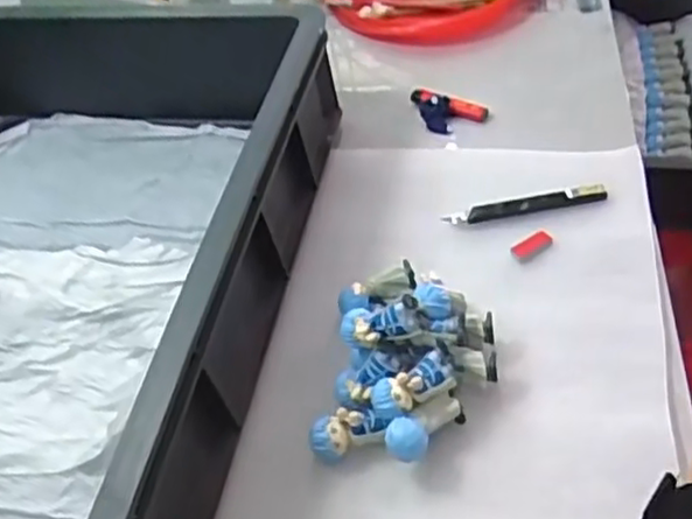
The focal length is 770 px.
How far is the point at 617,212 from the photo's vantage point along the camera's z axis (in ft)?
2.074

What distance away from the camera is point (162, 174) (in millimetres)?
753

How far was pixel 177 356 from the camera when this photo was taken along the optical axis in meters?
0.476

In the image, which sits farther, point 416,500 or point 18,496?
point 18,496

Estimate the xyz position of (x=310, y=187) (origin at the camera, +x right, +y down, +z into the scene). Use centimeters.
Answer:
(-3.0, -6.3, 67.9)

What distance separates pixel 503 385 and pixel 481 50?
431mm

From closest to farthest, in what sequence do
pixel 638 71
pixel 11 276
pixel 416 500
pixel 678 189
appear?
1. pixel 416 500
2. pixel 11 276
3. pixel 678 189
4. pixel 638 71

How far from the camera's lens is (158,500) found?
44.4cm

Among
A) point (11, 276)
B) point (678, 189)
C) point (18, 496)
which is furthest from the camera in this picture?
point (678, 189)

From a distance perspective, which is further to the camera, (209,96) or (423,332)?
(209,96)

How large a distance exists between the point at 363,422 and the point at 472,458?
0.077 metres

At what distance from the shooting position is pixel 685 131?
93.6 cm

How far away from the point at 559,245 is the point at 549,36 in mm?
323

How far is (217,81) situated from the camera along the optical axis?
2.464 feet

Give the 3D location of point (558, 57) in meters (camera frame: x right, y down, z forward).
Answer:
(0.231, -0.220, 0.824)

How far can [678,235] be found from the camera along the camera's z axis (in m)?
1.001

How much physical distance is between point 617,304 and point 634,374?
0.207 ft

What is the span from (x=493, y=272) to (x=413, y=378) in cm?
14.7

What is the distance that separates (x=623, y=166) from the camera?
0.653m

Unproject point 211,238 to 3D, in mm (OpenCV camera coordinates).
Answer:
(-89, -14, 531)

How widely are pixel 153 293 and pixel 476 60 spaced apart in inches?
16.85

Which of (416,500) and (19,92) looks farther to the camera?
(19,92)

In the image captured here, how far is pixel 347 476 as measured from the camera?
1.717ft
